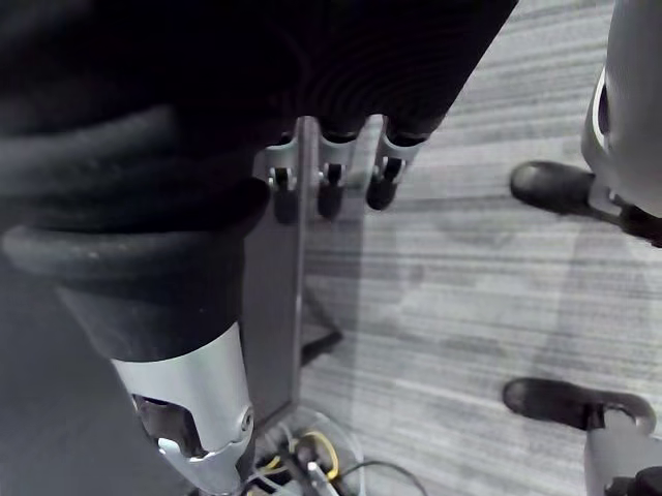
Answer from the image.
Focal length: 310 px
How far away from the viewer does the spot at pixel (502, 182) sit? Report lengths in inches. I'd estimate 20.9 inches.
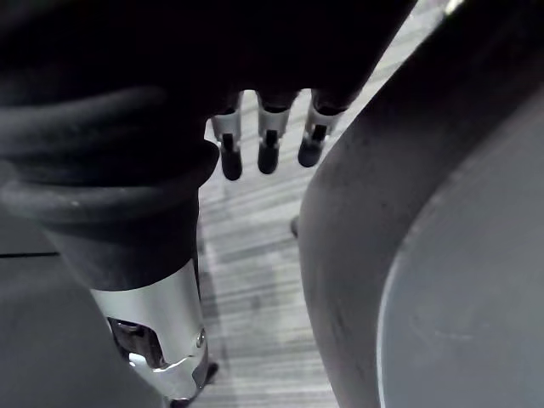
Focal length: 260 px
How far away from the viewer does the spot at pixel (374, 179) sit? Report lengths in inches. I'd estimate 3.4 inches.
